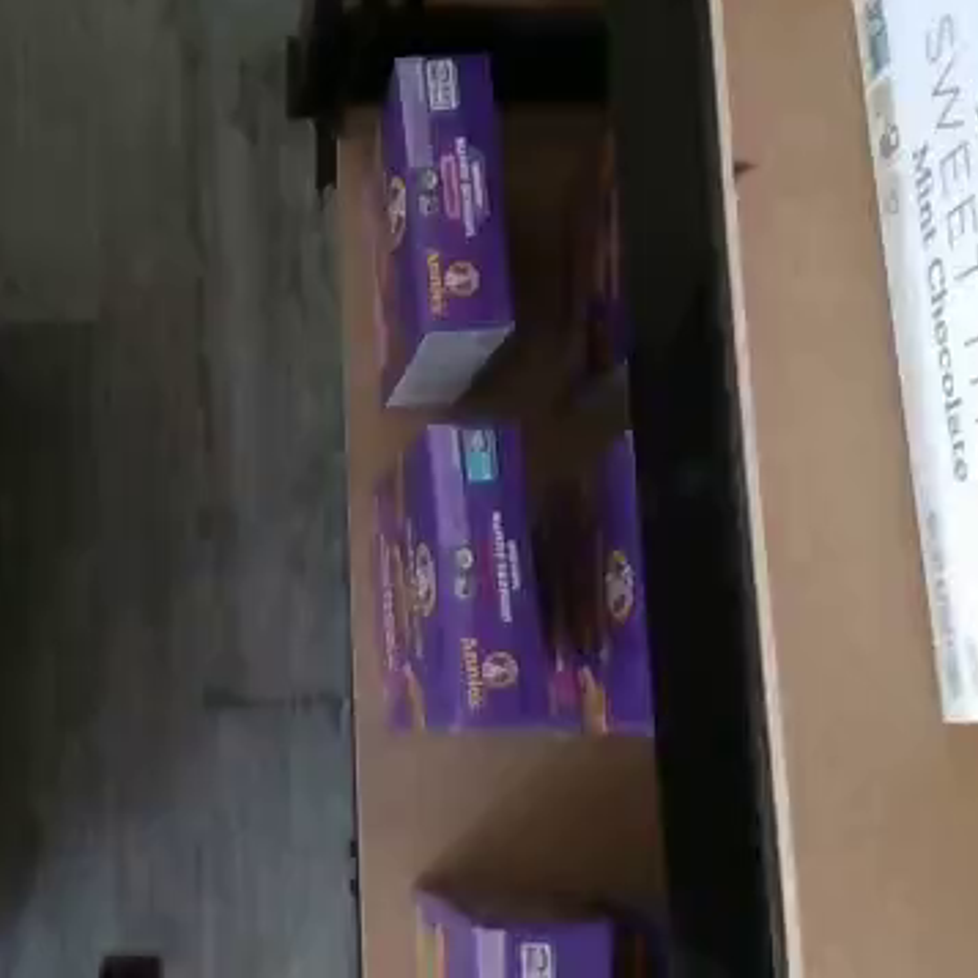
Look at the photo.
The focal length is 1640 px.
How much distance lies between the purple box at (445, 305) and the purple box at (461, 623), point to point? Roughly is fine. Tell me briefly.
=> Estimated: 15 cm.
